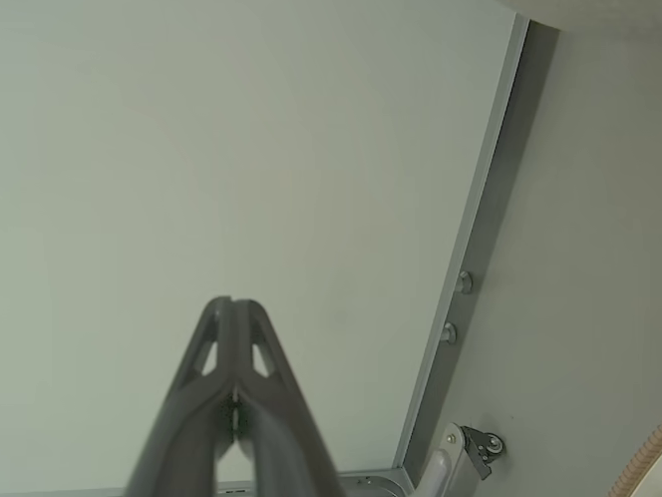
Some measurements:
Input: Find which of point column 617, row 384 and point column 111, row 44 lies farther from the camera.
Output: point column 617, row 384
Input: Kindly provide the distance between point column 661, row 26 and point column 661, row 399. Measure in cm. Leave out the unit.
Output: 43
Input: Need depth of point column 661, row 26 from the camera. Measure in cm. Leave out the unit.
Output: 27
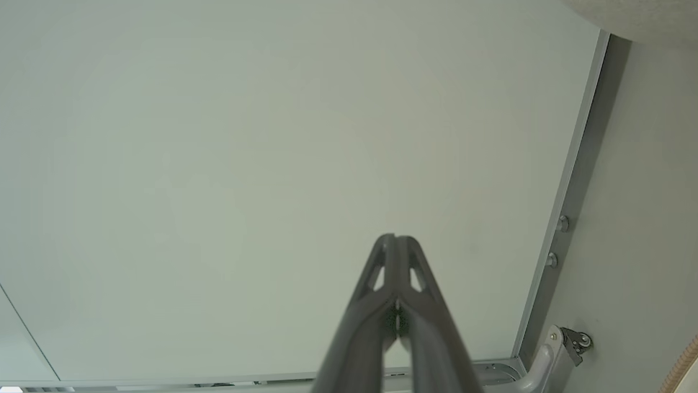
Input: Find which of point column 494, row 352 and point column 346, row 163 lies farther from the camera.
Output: point column 494, row 352
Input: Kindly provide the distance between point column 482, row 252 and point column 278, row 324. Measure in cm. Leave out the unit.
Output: 48
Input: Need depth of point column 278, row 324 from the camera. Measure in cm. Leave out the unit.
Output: 80
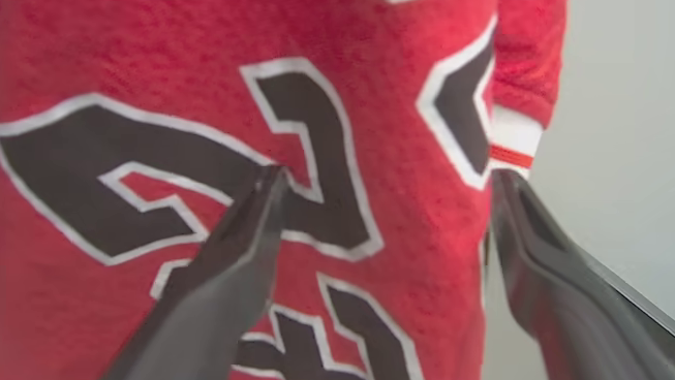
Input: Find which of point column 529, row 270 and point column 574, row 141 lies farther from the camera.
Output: point column 574, row 141
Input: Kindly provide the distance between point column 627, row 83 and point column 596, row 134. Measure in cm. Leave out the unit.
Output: 7
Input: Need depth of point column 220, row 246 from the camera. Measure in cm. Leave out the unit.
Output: 9
